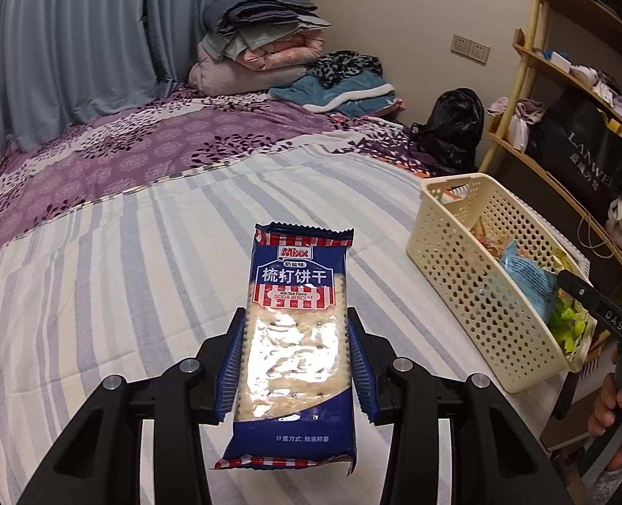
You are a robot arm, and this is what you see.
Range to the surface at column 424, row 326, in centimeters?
27.9 centimeters

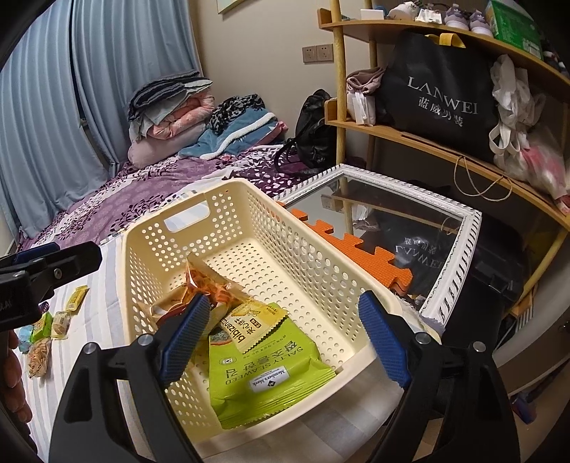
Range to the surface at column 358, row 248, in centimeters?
33.8 centimeters

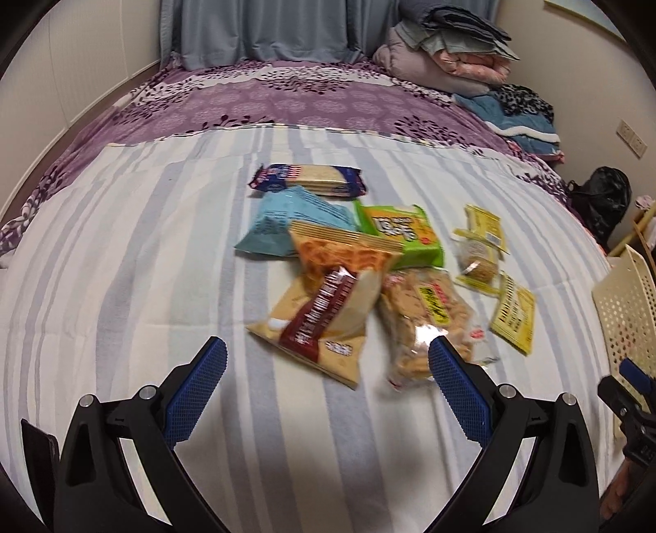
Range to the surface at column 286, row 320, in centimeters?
15.5 centimeters

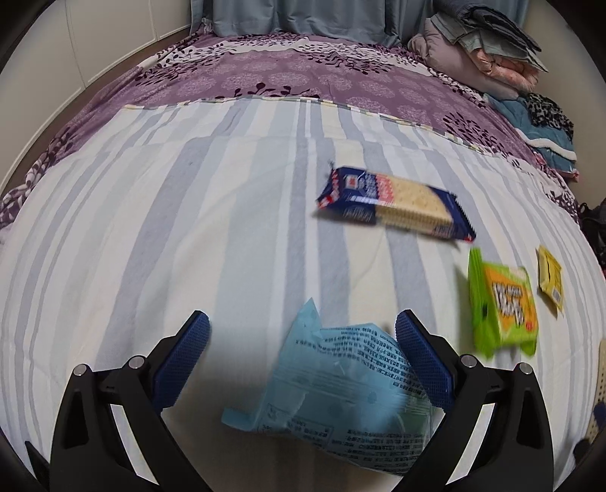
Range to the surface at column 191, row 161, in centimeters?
20.0 centimeters

